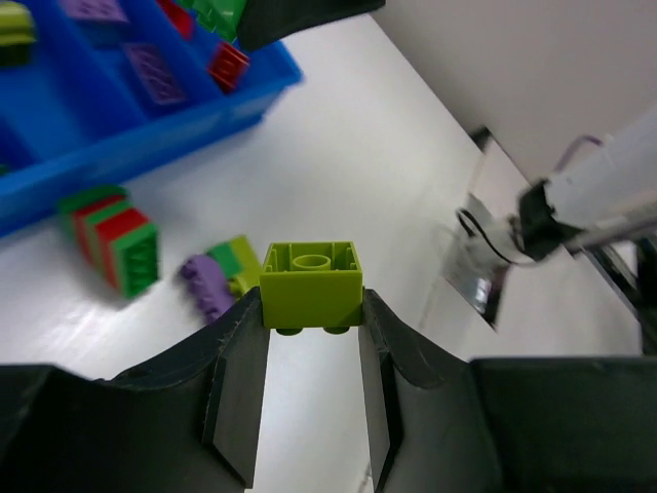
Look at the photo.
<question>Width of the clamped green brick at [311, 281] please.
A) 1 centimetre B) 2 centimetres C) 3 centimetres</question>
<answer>C</answer>
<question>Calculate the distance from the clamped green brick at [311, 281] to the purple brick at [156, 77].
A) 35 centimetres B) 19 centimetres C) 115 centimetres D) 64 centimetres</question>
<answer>A</answer>
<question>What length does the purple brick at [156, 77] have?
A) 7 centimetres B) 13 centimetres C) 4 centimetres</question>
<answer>A</answer>
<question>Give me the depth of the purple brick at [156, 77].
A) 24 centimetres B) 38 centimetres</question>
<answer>B</answer>
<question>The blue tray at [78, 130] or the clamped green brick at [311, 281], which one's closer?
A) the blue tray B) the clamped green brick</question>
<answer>B</answer>
